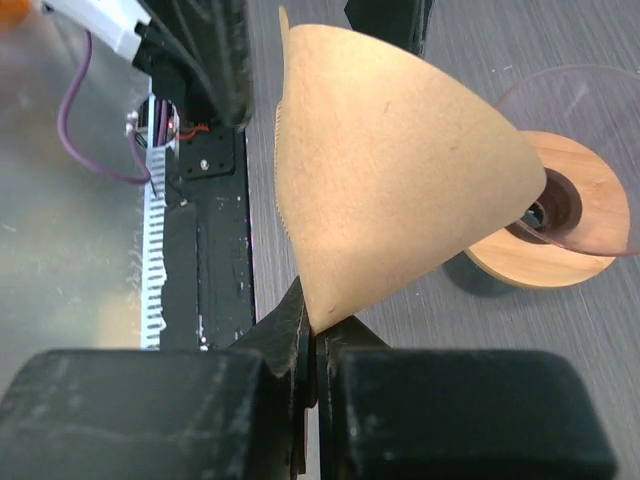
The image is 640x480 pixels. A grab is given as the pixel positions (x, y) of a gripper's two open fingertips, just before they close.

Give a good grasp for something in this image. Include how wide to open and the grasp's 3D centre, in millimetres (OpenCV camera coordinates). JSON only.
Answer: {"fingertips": [[56, 124], [85, 114]], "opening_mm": 43, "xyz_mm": [-339, -162, 524]}

